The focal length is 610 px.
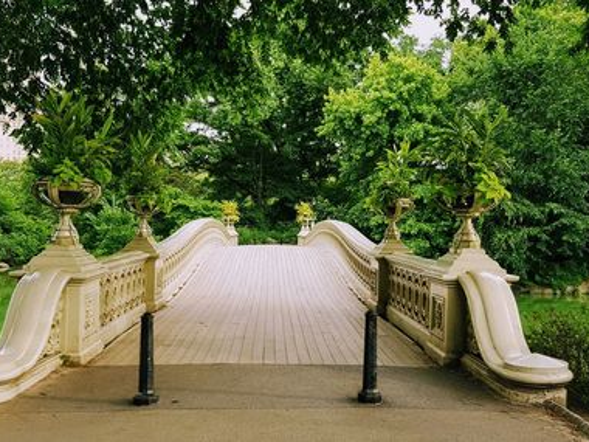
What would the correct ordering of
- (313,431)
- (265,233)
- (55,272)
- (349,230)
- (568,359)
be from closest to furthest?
(313,431) → (55,272) → (568,359) → (349,230) → (265,233)

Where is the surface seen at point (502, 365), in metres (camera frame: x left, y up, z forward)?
(-1.79, -1.24, 5.27)

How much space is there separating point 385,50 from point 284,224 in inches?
1127

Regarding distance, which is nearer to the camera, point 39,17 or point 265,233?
point 39,17

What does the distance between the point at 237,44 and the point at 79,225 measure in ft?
76.1

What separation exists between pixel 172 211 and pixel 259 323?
75.6ft

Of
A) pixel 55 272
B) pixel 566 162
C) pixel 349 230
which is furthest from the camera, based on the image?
pixel 566 162

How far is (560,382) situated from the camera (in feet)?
16.4

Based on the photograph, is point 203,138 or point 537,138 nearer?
point 537,138

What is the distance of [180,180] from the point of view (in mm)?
10829

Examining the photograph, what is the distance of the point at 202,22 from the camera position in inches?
295

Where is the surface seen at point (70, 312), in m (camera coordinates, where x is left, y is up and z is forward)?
(2.26, -0.92, 6.06)

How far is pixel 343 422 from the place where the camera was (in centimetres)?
447

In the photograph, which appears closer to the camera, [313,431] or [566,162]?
[313,431]

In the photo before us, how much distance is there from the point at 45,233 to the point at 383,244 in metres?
27.3

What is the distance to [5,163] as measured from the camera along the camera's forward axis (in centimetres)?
4944

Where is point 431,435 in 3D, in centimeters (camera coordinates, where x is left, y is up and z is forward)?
(-96, -150, 429)

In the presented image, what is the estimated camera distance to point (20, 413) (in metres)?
4.53

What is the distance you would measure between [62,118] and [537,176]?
2211 centimetres

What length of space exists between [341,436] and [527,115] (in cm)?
2396

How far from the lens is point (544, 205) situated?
26.2 m

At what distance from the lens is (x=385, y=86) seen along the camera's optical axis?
26.2 m

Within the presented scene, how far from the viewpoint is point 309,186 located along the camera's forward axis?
128 ft
